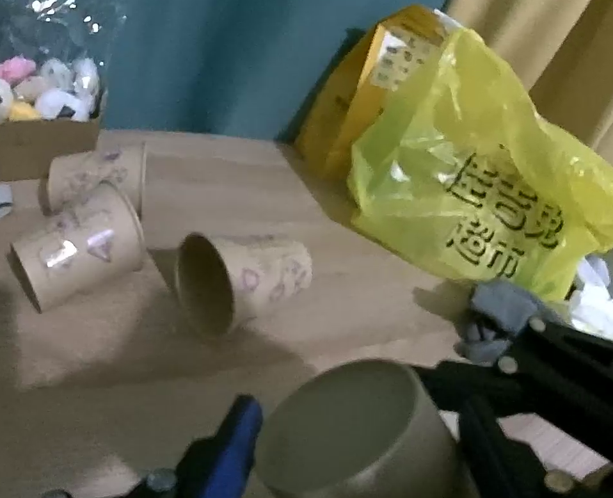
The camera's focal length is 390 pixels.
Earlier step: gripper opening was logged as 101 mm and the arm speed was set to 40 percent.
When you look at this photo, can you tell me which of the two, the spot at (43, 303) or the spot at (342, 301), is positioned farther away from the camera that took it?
The spot at (342, 301)

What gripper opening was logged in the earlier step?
101 mm

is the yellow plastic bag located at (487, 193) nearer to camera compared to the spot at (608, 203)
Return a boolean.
False

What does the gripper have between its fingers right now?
A paper cup

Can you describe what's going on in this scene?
A gripper is at the bottom of the view, above a wooden-looking surface where several brown paper cups lie on their sides. Behind them are a yellow bag with dark lettering, an orange-yellow package, and a box of small, colorful, soft-looking things. A blue-green backdrop and a tan curtain are at the back.

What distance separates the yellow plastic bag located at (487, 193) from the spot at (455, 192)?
42 mm

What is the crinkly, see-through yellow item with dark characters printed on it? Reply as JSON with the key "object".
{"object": "plastic bag"}

